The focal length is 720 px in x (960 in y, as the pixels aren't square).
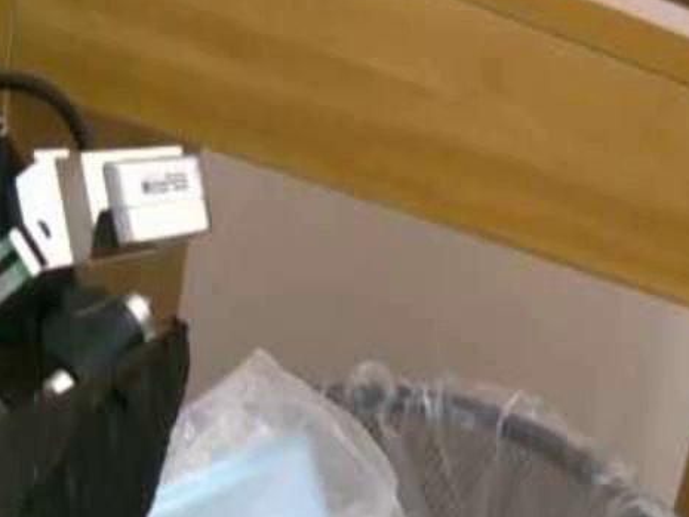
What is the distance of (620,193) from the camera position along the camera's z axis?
0.344 meters

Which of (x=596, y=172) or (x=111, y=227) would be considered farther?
(x=596, y=172)

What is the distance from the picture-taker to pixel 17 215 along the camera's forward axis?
23.7 cm

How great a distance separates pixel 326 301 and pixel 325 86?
0.654m

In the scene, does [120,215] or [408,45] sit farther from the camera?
[408,45]

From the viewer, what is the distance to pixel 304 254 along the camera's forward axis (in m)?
0.987

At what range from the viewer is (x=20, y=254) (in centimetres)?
23.5

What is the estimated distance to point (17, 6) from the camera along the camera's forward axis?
1.137 feet

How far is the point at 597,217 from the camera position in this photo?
345 millimetres

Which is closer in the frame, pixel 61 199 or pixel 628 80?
pixel 61 199

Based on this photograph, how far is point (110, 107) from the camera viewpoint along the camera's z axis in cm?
35.0

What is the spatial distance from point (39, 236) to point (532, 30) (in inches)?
8.72

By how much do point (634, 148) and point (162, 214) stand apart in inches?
8.60

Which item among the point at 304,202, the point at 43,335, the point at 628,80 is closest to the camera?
the point at 43,335

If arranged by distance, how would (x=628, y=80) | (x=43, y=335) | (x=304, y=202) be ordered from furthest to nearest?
(x=304, y=202), (x=628, y=80), (x=43, y=335)

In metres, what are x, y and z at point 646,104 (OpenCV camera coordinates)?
(0.146, -0.056, 0.339)

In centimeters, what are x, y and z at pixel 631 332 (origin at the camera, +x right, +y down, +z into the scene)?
(39.6, 7.5, 95.2)

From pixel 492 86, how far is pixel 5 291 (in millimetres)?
215

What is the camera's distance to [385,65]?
34.3 cm

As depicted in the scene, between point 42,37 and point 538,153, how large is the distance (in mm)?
230

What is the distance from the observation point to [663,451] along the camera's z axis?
3.211ft

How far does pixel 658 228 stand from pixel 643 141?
0.110ft

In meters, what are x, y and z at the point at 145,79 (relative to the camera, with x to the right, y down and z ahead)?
(-0.089, -0.060, 0.348)
